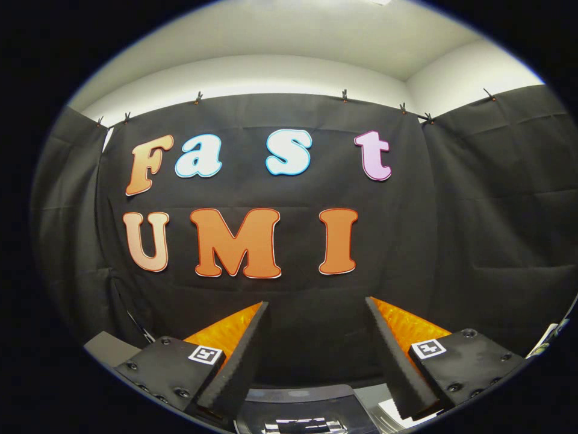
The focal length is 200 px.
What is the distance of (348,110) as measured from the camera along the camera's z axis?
0.885m

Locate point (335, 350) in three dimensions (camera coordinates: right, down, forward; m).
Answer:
(0.207, 0.765, 0.749)

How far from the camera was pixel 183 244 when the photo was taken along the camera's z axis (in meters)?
0.787

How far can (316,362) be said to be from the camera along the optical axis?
73.8cm

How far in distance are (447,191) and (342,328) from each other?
3.231 ft

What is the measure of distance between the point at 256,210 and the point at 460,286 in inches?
42.60

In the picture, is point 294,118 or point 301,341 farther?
point 294,118

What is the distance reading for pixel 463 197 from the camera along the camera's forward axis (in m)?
0.709

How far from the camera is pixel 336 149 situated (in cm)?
85.3

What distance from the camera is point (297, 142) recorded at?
2.779ft

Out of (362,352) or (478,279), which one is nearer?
(478,279)

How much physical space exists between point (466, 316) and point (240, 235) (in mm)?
1211

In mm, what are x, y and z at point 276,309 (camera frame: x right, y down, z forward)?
(-65, 457, 770)

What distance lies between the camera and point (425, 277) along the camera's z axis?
30.68 inches

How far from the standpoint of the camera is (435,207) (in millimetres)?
855

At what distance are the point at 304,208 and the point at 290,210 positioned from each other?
0.061 m

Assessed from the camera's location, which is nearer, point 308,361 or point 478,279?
point 478,279
